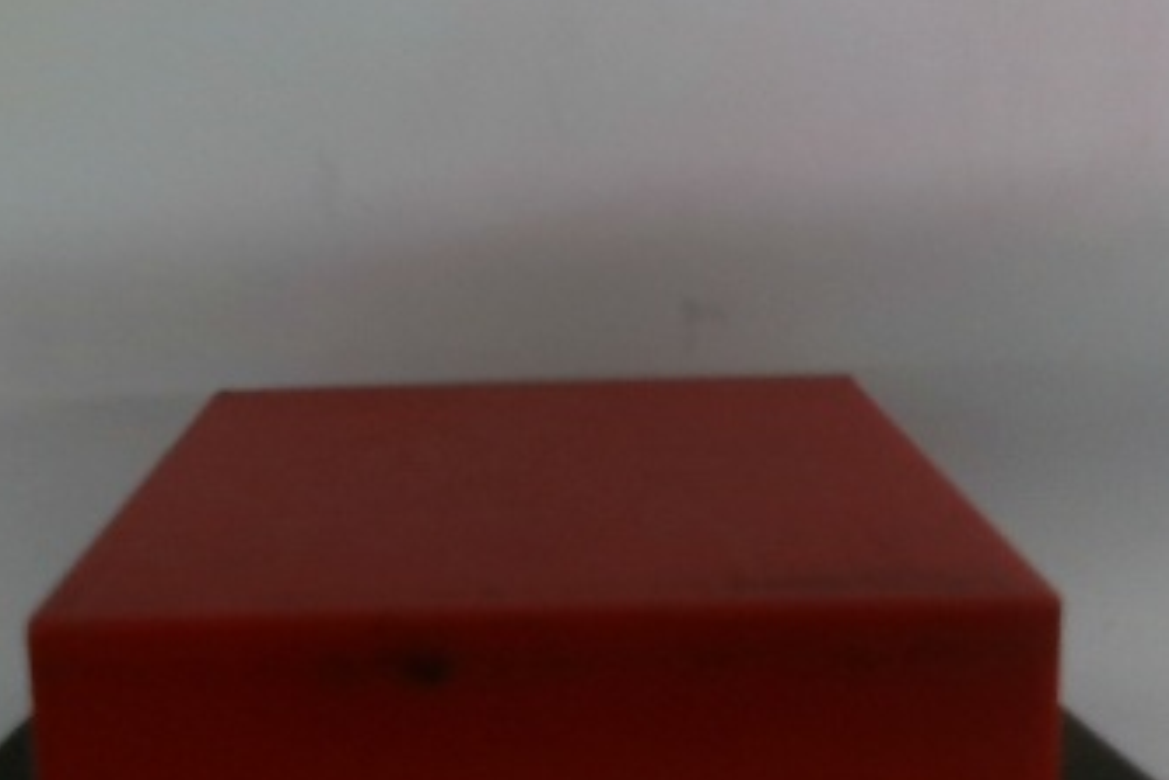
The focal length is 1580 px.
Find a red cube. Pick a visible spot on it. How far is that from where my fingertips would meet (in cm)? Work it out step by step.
Where the fingertips would meet: at (560, 764), depth ≈ 11.9 cm
Red cube: at (544, 697), depth ≈ 7.7 cm
Ahead = object depth - fingertip depth = 7.7 - 11.9 = -4.2 cm
Right of the fingertips ≈ -0.3 cm
Down from the fingertips ≈ -1.4 cm
Total distance = sqrt(ahead^2 + right^2 + down^2) = sqrt((-4.2)^2 + (-0.3)^2 + (-1.4)^2) = 4.4 cm
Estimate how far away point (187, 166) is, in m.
0.119
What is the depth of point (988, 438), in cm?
12.3
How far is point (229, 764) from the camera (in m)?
0.078
